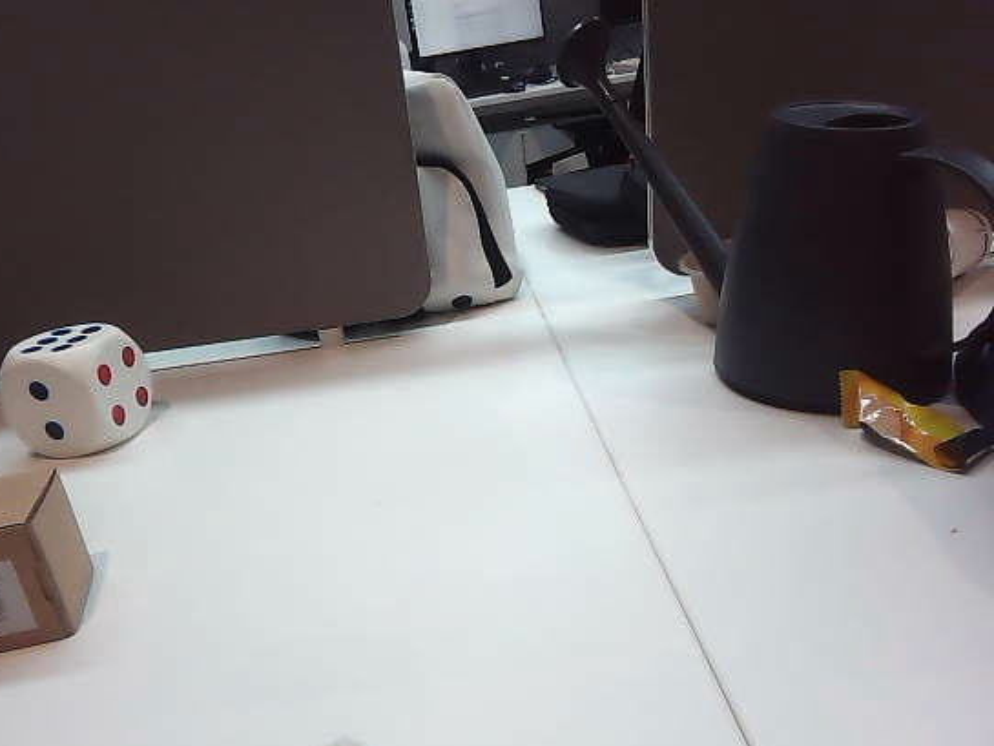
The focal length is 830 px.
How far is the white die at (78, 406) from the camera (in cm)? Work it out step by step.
Physical size ≈ 9.9 cm
Endpoints: (60, 329), (90, 451)
Apparent size = √((90 - 60)² + (451 - 329)²) = 126 px
Depth = focal length · physical size / apparent size = 830 · 9.9 / 126 = 65.2 cm
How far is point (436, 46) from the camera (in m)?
3.722
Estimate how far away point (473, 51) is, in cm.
374.7
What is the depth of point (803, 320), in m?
0.505
